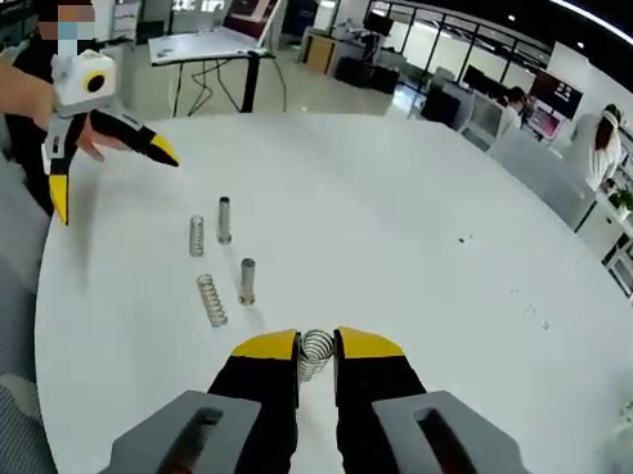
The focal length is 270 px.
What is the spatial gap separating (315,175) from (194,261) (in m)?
0.254

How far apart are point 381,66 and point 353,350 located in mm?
5286

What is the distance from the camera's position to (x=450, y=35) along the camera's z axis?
12.450ft

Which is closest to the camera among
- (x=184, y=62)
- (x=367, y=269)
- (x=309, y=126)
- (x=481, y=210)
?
(x=367, y=269)

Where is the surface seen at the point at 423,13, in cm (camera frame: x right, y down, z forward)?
(229.3, -453.0, 387.8)

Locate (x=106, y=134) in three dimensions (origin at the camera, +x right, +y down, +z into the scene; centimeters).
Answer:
(-26.1, -12.1, 24.5)

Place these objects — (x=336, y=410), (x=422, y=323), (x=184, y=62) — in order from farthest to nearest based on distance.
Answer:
(x=184, y=62) > (x=422, y=323) > (x=336, y=410)

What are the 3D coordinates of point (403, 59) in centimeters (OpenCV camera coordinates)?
(176.4, -346.4, 437.5)

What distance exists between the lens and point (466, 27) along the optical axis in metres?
3.528

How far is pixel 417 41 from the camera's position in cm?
425.0

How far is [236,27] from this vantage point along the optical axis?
556 millimetres

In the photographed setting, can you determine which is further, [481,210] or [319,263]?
[481,210]

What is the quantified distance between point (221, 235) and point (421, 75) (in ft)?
18.702

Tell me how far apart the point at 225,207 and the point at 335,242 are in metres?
0.145

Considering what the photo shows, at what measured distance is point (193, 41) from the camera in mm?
512

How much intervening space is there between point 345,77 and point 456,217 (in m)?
4.786

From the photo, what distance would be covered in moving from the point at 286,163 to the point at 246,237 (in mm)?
191

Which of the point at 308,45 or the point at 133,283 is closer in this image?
the point at 133,283

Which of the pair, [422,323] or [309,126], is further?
[309,126]

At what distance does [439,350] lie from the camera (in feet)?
0.846

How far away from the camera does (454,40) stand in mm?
3795

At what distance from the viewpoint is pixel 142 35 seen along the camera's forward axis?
3113 mm

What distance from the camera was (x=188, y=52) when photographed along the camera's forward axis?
0.439 meters
